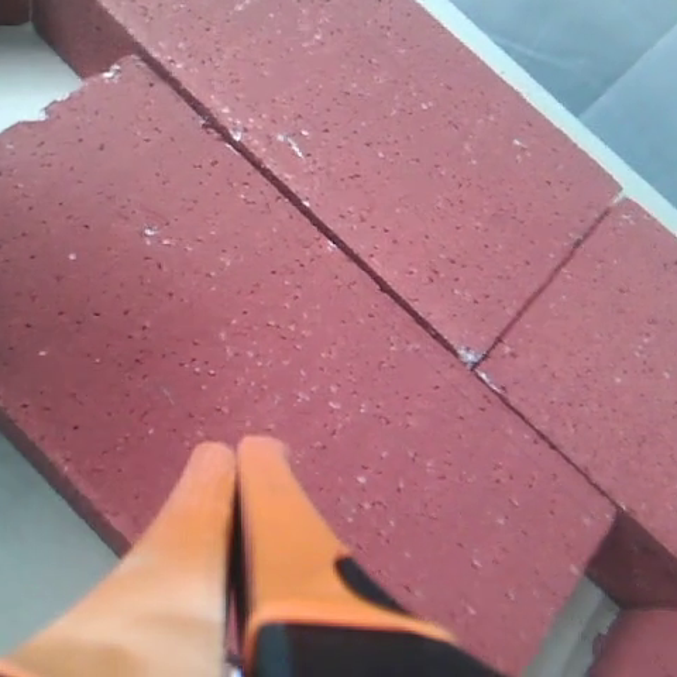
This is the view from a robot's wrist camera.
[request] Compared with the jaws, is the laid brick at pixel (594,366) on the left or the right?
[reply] right
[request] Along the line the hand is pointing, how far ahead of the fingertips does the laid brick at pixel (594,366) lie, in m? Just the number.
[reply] 0.125
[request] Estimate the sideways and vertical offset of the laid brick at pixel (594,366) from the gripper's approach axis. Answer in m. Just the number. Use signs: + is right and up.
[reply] [0.127, -0.035]
